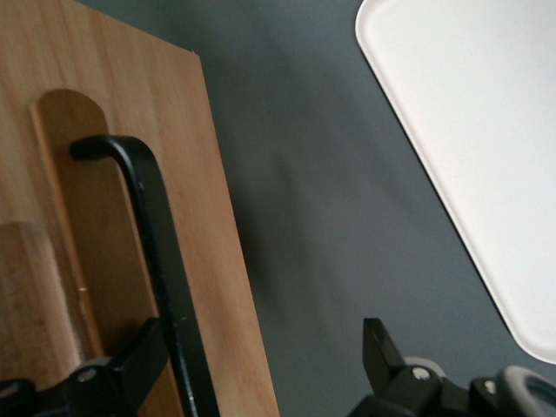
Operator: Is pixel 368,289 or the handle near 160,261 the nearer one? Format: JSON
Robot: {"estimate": "handle near 160,261"}
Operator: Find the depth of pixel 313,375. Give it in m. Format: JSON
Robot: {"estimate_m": 0.416}
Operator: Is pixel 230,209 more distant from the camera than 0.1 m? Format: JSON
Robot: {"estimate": true}
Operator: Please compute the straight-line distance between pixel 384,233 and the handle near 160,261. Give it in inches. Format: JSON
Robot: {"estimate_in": 10.8}
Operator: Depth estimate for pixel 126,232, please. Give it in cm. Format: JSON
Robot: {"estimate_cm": 14.7}
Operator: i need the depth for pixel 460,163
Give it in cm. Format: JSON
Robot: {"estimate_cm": 31.3}
